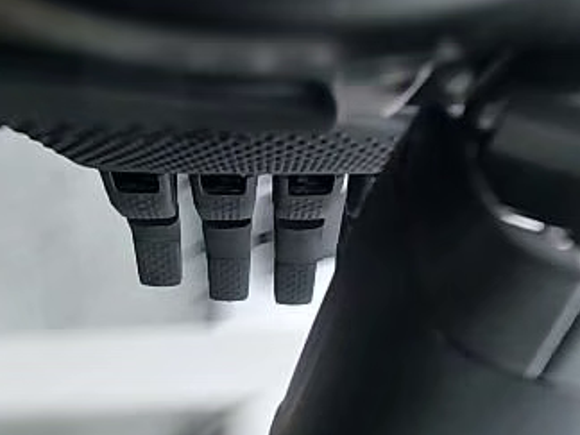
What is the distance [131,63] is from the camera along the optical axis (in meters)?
0.05

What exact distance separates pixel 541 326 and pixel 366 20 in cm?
2.9

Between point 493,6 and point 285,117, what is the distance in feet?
0.06

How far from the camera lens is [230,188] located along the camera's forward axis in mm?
125

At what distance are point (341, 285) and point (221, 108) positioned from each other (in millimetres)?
22

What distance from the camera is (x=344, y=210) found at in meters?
0.12

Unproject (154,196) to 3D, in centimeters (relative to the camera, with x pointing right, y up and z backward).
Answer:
(-3.0, 0.5, -12.2)

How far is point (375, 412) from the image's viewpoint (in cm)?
5.4

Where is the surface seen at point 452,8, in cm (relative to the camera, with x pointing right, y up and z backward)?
(1.2, 1.5, -4.5)

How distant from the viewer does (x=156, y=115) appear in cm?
5.5

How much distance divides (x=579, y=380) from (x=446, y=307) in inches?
0.56

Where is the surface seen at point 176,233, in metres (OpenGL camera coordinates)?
(-0.031, -0.004, -0.146)

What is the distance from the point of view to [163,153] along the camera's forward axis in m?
0.08

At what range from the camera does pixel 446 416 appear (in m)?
0.05

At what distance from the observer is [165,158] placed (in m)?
0.08

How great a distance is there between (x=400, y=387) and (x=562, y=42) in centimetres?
3.2

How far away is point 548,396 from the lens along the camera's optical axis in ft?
0.16
